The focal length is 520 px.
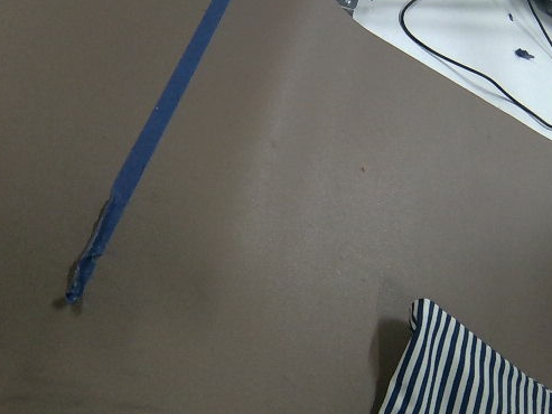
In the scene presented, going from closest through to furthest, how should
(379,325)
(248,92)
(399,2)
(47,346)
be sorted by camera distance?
(47,346) < (379,325) < (248,92) < (399,2)

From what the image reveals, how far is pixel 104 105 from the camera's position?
268 millimetres

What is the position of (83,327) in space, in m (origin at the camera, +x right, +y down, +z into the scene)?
(-0.081, 0.051, 0.225)

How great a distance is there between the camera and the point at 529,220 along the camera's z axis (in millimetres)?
362

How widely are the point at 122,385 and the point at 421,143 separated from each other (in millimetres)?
237

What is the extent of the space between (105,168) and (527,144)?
313 mm

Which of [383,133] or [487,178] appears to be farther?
[487,178]

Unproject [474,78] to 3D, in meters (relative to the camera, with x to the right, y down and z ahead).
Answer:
(0.225, -0.146, 0.580)

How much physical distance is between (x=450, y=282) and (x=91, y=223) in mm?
207

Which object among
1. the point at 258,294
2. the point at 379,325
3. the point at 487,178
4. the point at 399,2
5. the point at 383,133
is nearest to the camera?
the point at 258,294

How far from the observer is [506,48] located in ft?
2.062

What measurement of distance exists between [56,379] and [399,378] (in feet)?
0.540

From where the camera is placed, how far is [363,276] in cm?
29.0

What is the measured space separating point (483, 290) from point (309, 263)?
12.1cm

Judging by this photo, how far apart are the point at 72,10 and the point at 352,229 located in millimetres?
195

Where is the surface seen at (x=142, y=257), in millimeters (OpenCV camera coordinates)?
(-62, 24, 245)

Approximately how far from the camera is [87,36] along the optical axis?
0.915 feet

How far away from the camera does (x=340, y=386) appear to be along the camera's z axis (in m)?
0.260

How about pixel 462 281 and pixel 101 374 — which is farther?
pixel 462 281

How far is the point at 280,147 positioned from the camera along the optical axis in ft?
0.987

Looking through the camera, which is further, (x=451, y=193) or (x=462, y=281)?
(x=451, y=193)

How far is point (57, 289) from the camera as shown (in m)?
0.226

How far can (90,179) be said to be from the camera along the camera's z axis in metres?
0.250
